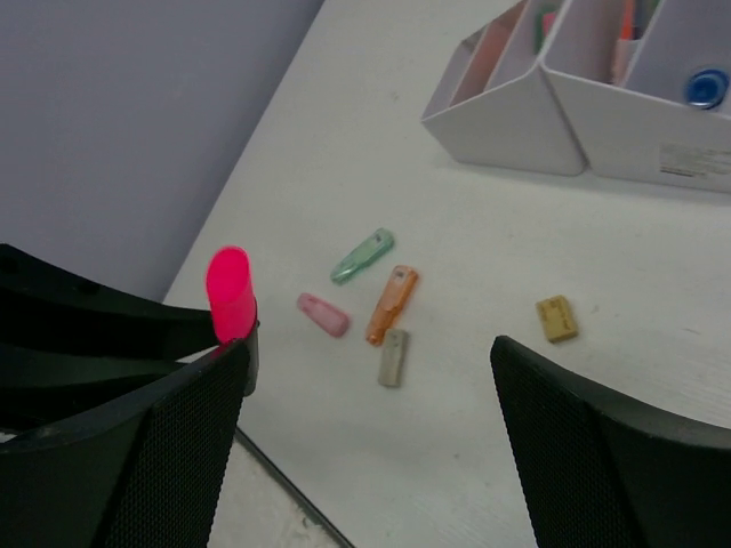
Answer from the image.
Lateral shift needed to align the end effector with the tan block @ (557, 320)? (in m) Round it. In the left-right direction, the tan block @ (557, 320) is displaced from the claw by 0.14 meters right.
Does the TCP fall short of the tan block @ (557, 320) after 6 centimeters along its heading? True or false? True.
